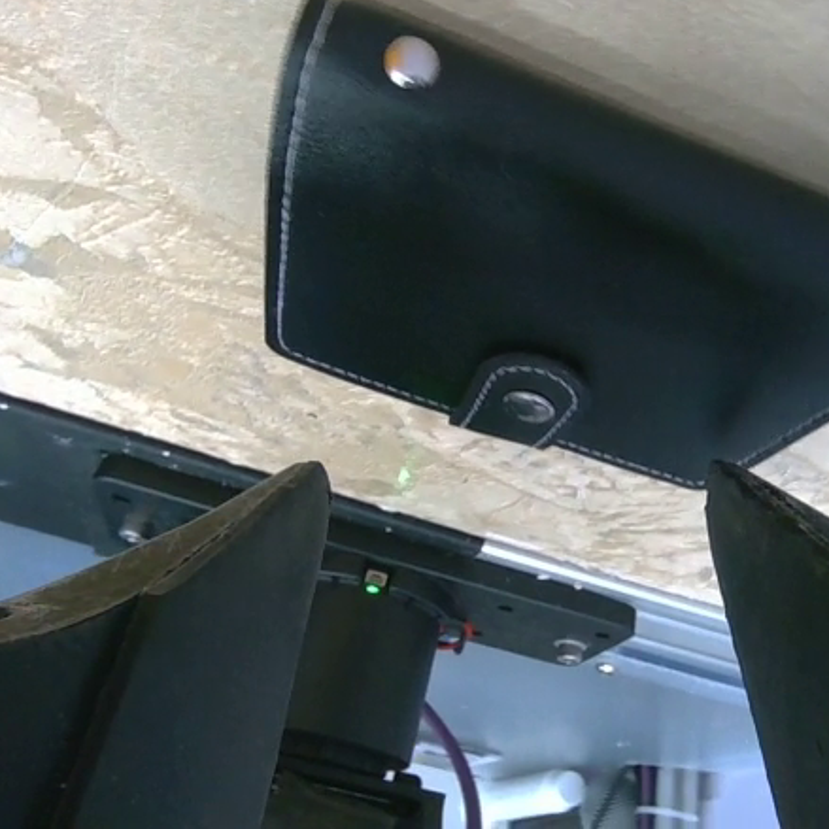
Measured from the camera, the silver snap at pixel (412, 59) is 96 millimetres away.
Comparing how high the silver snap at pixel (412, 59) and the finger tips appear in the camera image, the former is higher.
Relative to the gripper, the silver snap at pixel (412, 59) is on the left.
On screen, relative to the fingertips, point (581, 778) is lower.
